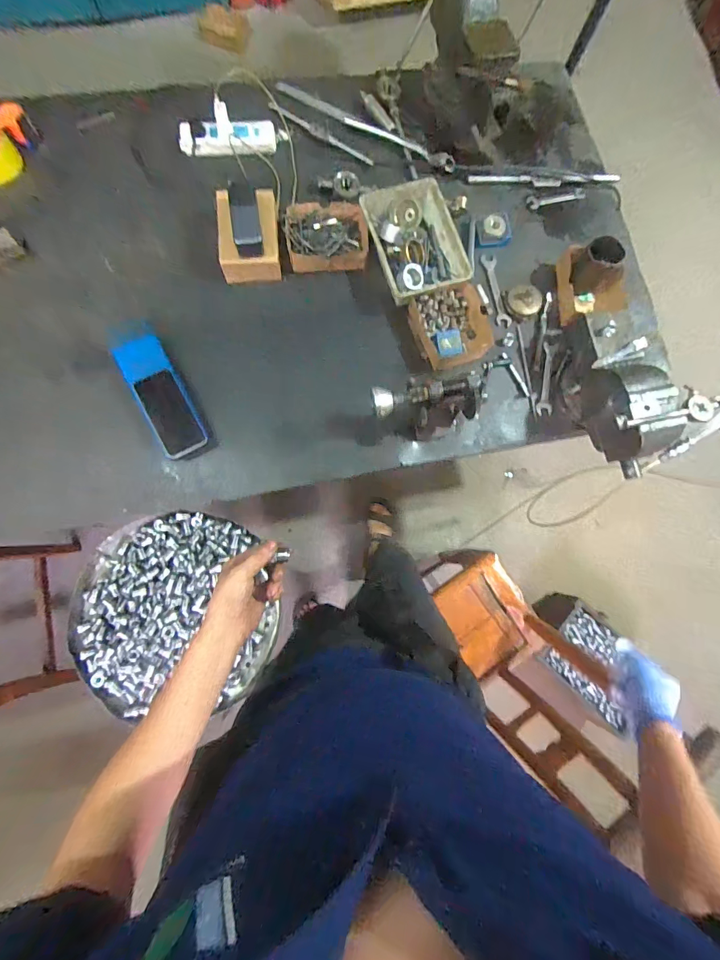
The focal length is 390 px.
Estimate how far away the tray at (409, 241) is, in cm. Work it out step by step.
Edges: (393, 185), (433, 291)
True size parallel to the image plane: about 24.5 cm
Size in the image = sqrt((433 - 393)^2 + (291 - 185)^2) = 113 px
Distance from the camera = focal length * true size / size in the image = 390 * 24.5 / 113 = 84.6 cm
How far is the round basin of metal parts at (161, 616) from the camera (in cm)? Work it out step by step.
Edges: (69, 618), (280, 618)
True size parallel to the image plane: about 39.9 cm
Size in the image = 280 - 69 = 211 px
Distance from the camera = focal length * true size / size in the image = 390 * 39.9 / 211 = 73.7 cm
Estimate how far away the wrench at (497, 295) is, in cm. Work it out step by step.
Edges: (486, 254), (505, 328)
True size parallel to the image plane: about 17.3 cm
Size in the image = sqrt((505 - 486)^2 + (328 - 254)^2) = 76 px
Distance from the camera = focal length * true size / size in the image = 390 * 17.3 / 76 = 88.8 cm
